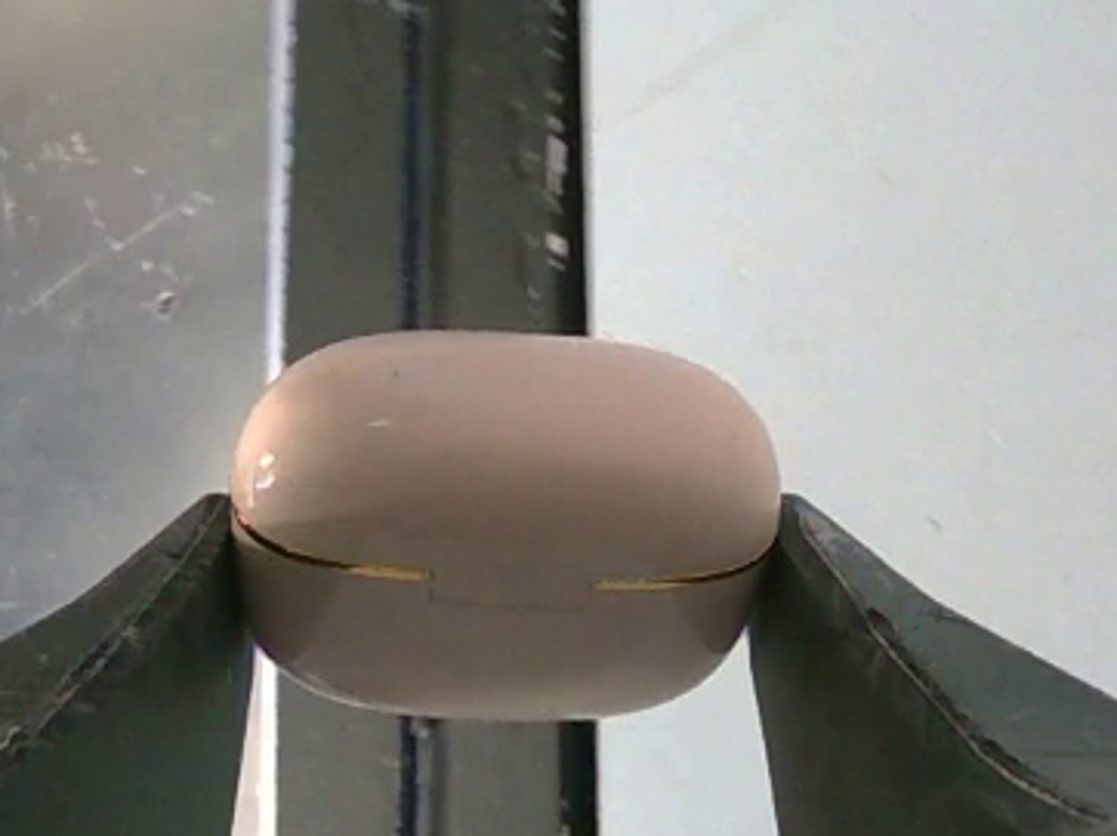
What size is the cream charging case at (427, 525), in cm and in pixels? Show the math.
Real size ≈ 5.0 cm
Endpoints: (236, 525), (776, 525)
Apparent size = 776 - 236 = 540 px
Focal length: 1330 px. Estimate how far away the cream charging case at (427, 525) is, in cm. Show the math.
Distance from the camera = focal length · real size / apparent size = 1330 · 5.0 / 540 = 12.3 cm
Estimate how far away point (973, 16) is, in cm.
31.6
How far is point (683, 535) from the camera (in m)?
0.121
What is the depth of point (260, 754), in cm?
44.7
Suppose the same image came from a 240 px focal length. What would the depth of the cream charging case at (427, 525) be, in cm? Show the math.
Distance from the camera = focal length · real size / apparent size = 240 · 5.0 / 540 = 2.2 cm
